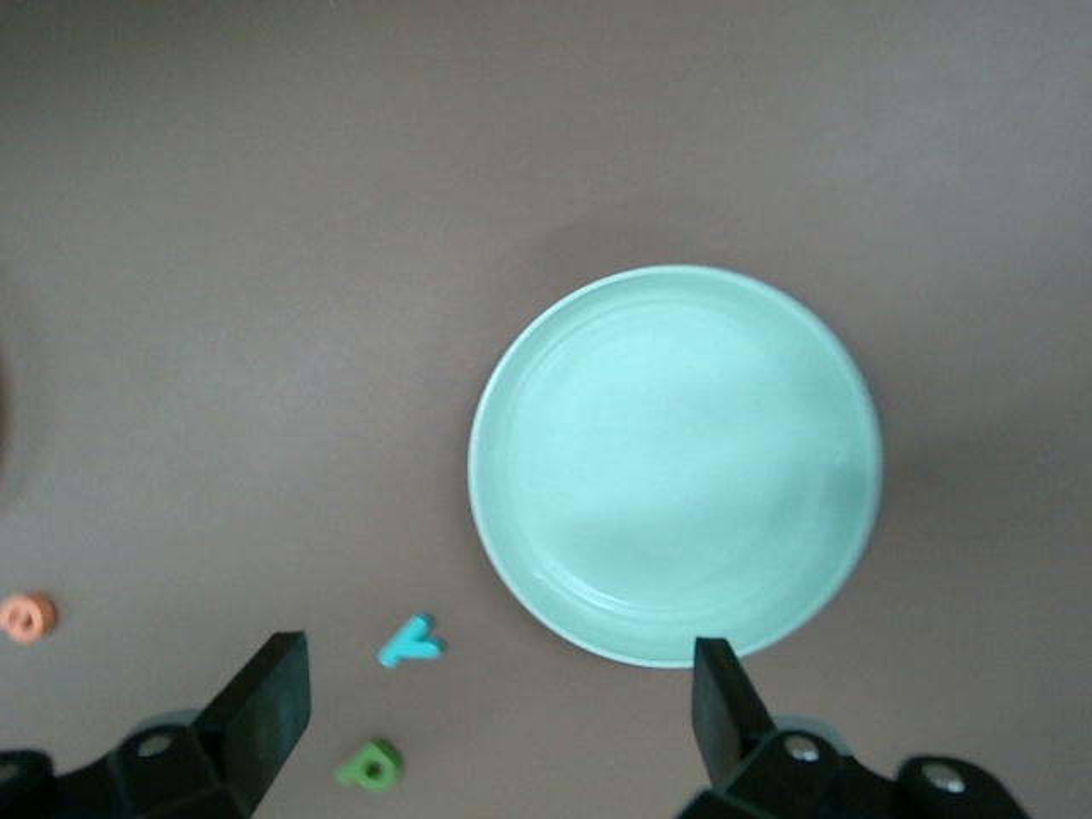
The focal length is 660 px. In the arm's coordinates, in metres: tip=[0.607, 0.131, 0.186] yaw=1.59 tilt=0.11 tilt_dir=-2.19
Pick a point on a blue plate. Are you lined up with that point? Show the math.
Blue plate: pixel (676, 434)
Going straight down, the gripper lands at: (556, 507)
Gap right in the image ≈ 0.063 m
Gap up in the image ≈ 0.038 m
Image right, in the arm's axes = (cos(yaw), sin(yaw)) = (cos(1.59), sin(1.59)) = (-0.019, 1.000)
Image up, in the arm's axes = (-sin(yaw), cos(yaw)) = (-1.000, -0.019)
Move = gap right × image right + gap up × image up = 0.063 × (-0.019, 1.000) + 0.038 × (-1.000, -0.019) = (-0.039, 0.062) m
Target = tip + move = (0.607, 0.131) + (-0.039, 0.062) = (0.568, 0.193) m
Distance to move = √((-0.039)² + 0.062²) = 0.073 m
Lined up (within 0.02 m)? 0.073 ≥ 0.02, so no
